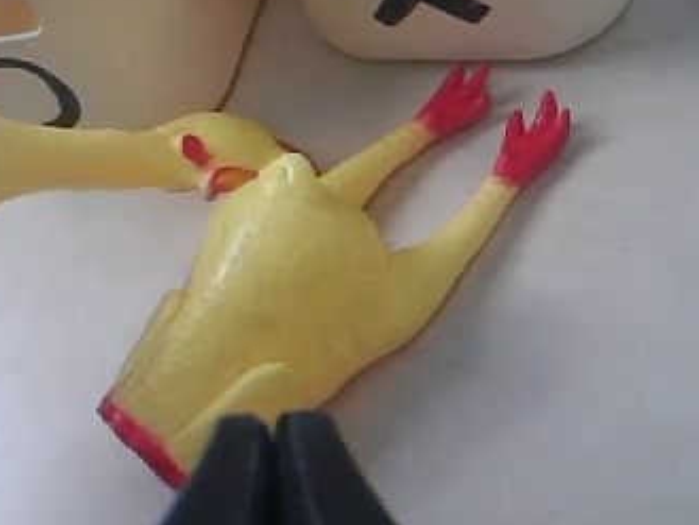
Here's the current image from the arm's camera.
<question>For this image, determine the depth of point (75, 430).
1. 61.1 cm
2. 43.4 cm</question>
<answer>2. 43.4 cm</answer>
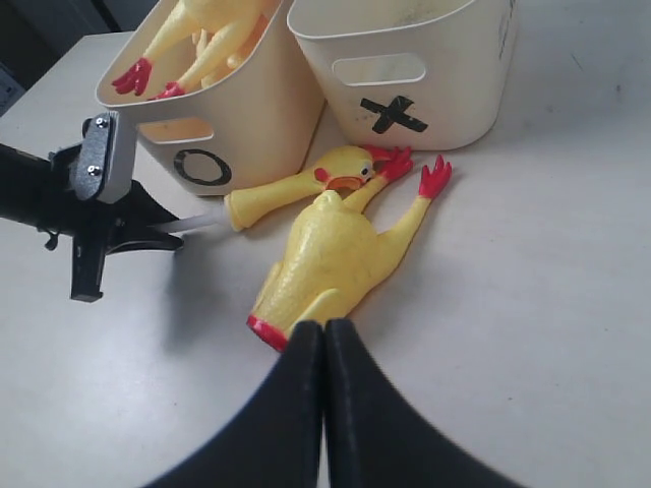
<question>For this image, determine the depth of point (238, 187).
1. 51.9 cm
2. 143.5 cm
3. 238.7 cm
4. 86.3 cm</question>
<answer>1. 51.9 cm</answer>
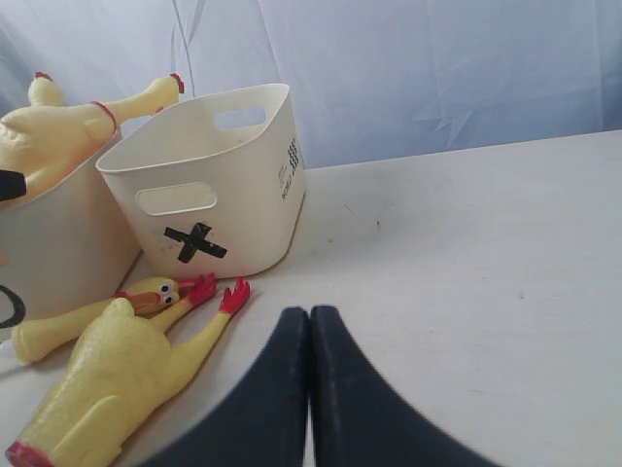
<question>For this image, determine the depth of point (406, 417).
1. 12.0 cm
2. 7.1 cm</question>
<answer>2. 7.1 cm</answer>
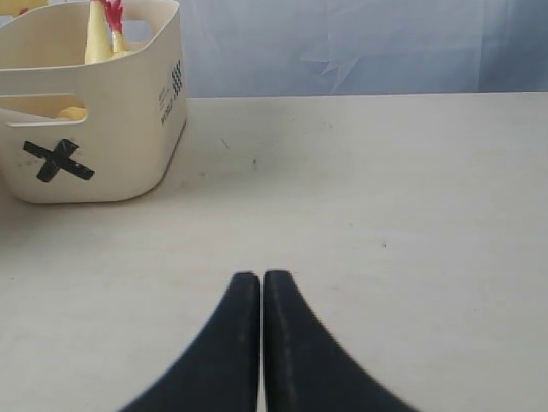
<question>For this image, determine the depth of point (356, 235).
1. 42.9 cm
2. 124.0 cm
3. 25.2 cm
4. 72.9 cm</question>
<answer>1. 42.9 cm</answer>
